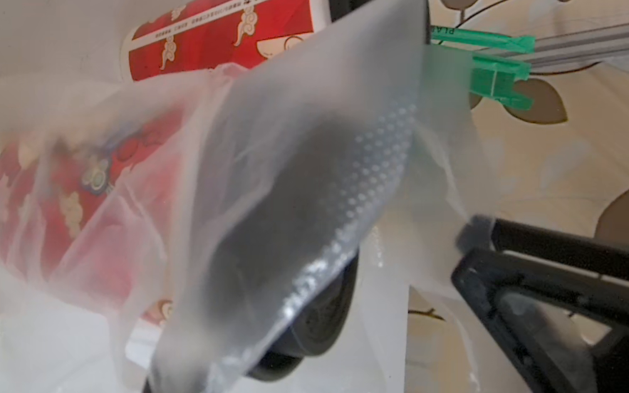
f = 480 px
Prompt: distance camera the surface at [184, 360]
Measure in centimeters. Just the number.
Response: 9.0

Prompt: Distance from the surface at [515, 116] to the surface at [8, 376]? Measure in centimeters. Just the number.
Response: 82.5

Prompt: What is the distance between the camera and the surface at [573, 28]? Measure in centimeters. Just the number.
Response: 82.2

